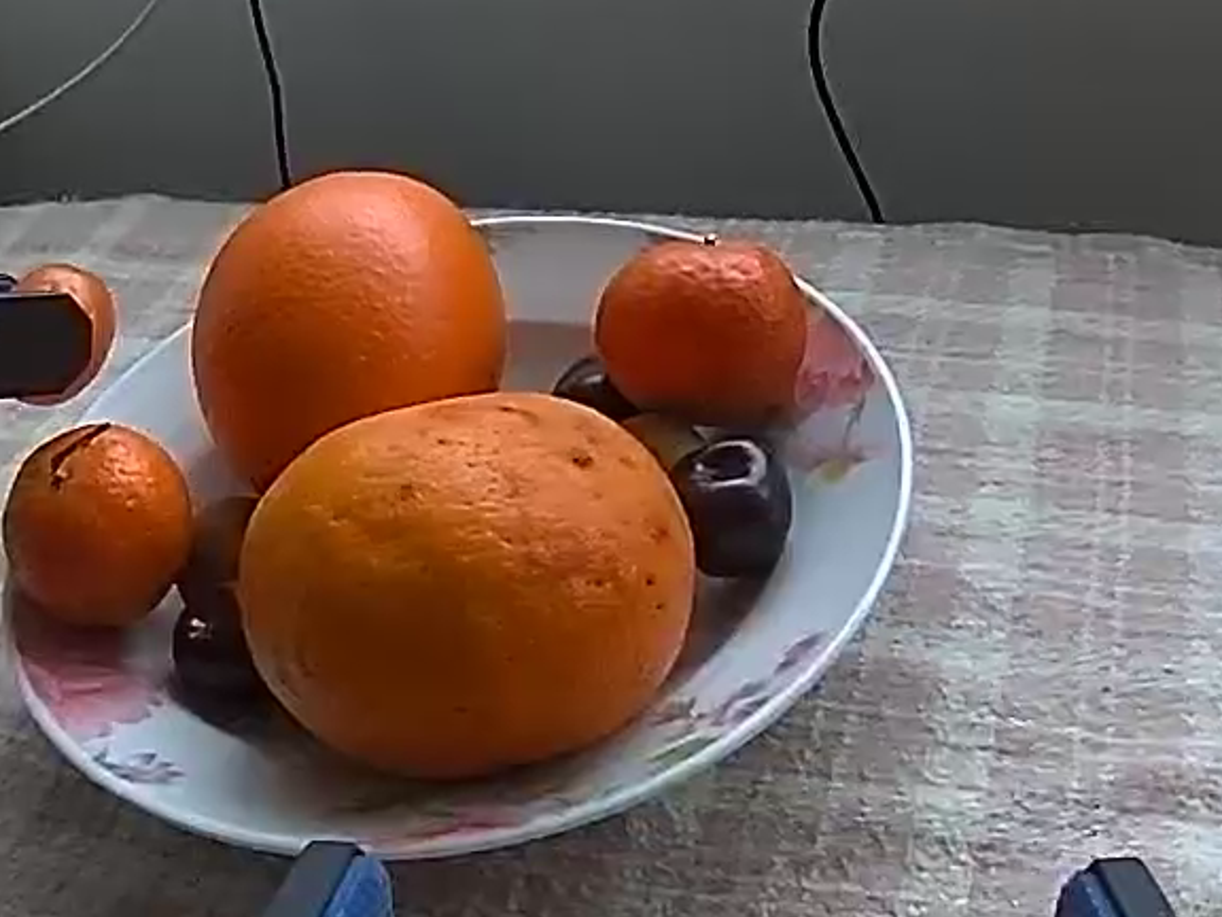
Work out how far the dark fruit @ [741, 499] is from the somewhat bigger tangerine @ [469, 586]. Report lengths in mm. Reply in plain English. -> Approximately 64 mm.
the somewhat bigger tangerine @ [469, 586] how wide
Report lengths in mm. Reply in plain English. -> 70 mm or so.
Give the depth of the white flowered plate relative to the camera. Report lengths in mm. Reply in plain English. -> I'd say 201 mm.
